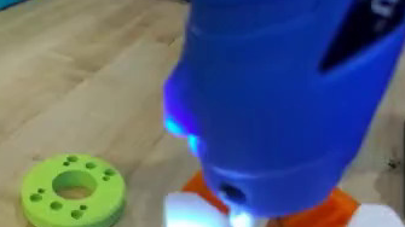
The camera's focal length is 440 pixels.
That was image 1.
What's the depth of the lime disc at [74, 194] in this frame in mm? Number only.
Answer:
377
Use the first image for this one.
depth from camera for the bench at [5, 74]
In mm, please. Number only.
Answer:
540
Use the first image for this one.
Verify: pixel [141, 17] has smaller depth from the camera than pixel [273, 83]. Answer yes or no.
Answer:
no
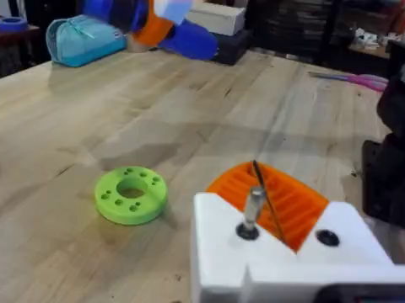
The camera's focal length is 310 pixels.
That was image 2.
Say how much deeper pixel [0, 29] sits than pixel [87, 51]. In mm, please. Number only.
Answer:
487
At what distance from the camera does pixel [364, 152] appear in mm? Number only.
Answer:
539
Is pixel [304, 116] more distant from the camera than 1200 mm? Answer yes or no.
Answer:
no
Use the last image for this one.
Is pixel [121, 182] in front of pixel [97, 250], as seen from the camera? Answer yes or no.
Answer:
no
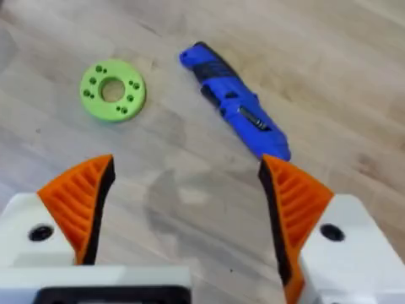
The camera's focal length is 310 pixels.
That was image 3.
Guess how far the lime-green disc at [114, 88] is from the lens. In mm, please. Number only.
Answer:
438
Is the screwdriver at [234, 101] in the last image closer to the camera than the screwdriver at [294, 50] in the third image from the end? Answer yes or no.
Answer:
no
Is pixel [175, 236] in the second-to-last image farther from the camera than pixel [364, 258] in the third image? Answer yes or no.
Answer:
yes
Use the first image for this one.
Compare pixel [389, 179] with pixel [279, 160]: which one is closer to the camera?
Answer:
pixel [279, 160]
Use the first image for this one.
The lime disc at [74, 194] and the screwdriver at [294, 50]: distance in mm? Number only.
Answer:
313
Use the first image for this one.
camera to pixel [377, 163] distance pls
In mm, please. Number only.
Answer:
508
